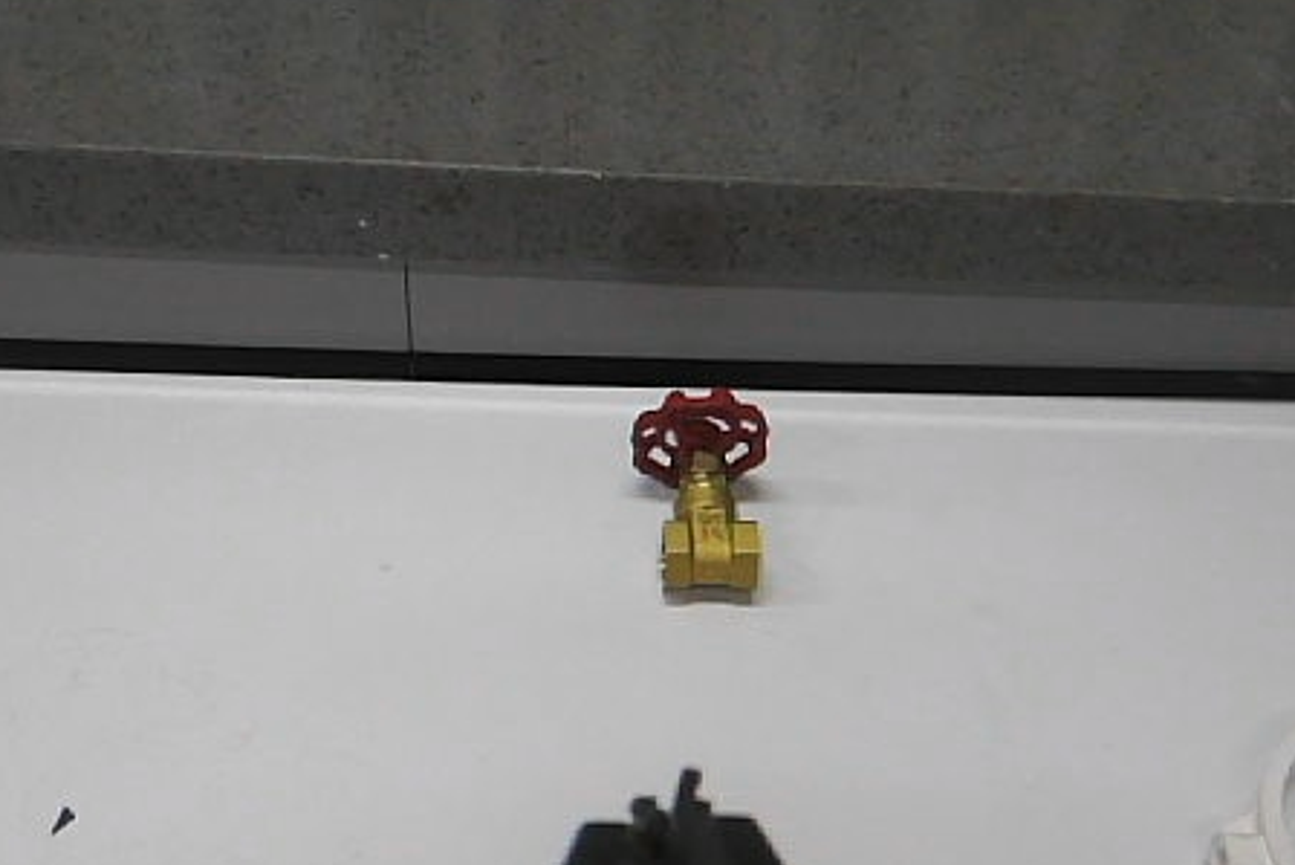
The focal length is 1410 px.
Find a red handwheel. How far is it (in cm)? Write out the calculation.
Pixel: (718, 420)
Endpoints: (635, 440), (768, 432)
Size in the image = √((768 - 635)² + (440 - 432)²) = 133 px
True size ≈ 5.0 cm
Depth = focal length × true size / size in the image = 1410 × 5.0 / 133 = 53.0 cm
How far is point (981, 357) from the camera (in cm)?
61.0
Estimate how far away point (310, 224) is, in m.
0.550
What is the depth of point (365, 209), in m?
0.547
